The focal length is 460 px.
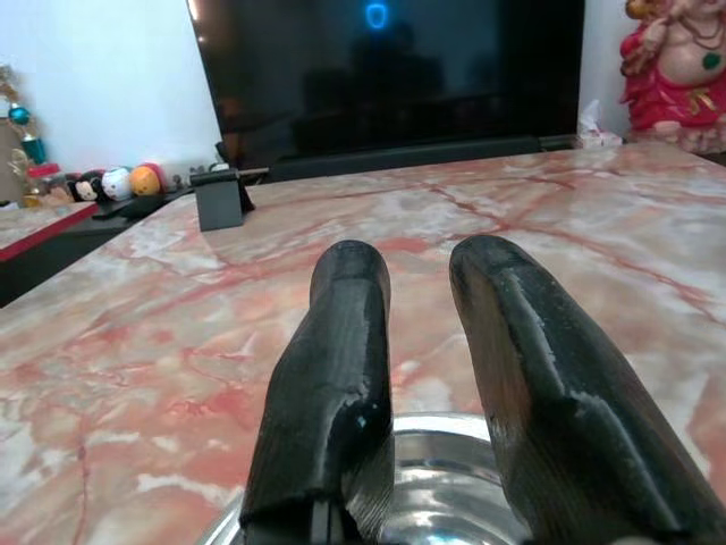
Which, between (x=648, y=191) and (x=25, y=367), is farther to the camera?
(x=648, y=191)

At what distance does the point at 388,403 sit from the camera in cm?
6.2

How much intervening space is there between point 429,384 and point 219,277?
0.303 metres

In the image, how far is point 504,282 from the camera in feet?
0.250

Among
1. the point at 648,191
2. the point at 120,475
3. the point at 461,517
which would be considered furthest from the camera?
the point at 648,191

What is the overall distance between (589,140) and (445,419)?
141.4 cm

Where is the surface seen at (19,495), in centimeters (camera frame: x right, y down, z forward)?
(-20.0, 13.3, 26.7)

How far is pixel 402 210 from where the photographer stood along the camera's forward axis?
0.629 meters

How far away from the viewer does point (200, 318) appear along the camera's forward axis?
0.431 m

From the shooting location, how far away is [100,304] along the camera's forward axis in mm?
495

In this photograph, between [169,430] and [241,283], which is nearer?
[169,430]

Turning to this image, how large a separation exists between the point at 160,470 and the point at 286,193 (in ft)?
1.986

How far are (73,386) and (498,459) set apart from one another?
1.248 feet

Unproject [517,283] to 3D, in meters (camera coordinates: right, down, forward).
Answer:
(0.026, 0.003, 0.075)

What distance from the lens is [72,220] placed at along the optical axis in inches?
36.12

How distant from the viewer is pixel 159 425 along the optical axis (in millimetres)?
304

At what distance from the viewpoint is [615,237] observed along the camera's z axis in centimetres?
46.0

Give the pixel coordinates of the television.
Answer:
[386,74]
